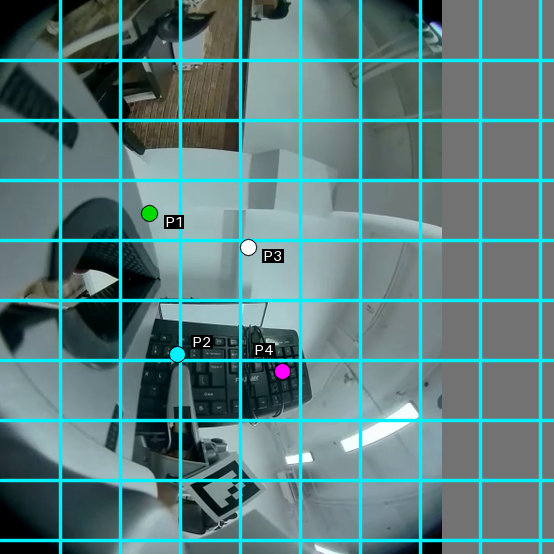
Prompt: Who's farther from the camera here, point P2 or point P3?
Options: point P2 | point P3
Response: point P3

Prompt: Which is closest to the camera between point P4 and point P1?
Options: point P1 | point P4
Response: point P4

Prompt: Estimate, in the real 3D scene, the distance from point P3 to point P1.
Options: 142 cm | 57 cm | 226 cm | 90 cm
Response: 90 cm

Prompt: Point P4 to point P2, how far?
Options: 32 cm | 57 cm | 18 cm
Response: 18 cm

